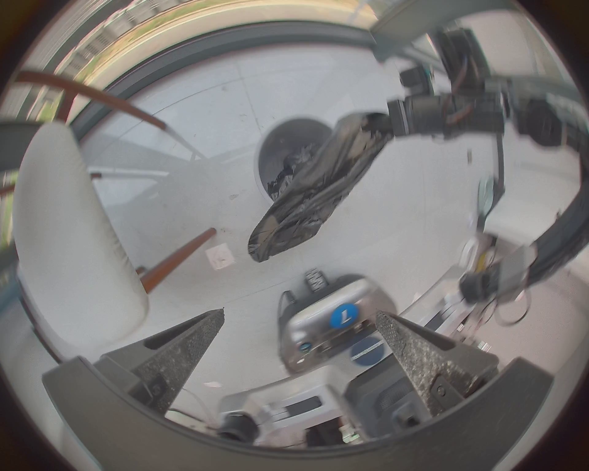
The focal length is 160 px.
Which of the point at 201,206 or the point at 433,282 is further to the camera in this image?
the point at 433,282

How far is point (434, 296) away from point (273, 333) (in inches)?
58.94

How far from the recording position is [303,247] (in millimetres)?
640

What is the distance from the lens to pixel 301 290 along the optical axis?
0.69 m

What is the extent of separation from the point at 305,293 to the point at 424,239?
0.84 m

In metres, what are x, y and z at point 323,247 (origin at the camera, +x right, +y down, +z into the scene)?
(0.119, 0.051, 0.663)

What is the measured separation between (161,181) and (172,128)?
0.18m

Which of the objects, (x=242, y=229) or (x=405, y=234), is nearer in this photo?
(x=242, y=229)

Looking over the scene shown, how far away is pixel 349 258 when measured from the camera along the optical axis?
0.72 m

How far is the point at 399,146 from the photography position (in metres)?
0.62

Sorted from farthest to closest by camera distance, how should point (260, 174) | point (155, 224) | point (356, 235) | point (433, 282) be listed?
point (433, 282) → point (356, 235) → point (155, 224) → point (260, 174)

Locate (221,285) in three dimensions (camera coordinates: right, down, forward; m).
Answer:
(-0.293, 0.201, 0.590)

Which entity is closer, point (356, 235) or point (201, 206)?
point (201, 206)

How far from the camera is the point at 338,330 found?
481 millimetres

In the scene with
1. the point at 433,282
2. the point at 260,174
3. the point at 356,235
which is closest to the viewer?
the point at 260,174

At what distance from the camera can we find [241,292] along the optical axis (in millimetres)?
619

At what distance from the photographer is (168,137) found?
0.40m

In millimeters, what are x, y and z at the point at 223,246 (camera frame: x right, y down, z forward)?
(-259, 40, 554)

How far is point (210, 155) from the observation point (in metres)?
0.46

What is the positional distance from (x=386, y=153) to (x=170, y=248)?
3.246ft

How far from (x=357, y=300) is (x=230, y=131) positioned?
0.70m

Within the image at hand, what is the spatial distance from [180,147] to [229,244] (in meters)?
0.39

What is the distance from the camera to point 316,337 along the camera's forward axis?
1.529ft
